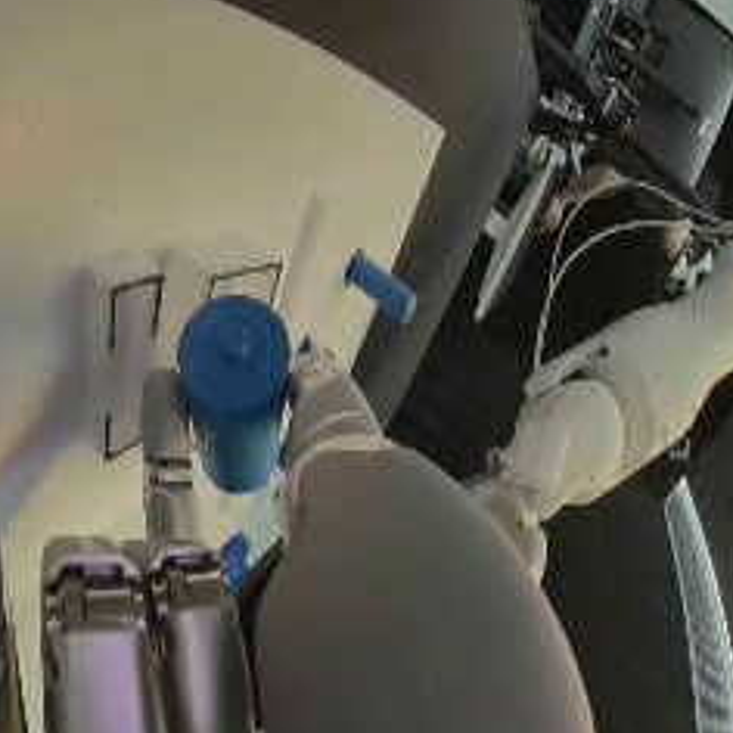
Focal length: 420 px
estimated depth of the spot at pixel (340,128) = 188 mm
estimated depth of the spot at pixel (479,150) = 436 mm
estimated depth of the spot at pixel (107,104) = 87 mm
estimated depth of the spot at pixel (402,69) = 214 mm
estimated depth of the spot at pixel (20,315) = 84 mm
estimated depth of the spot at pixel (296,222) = 190 mm
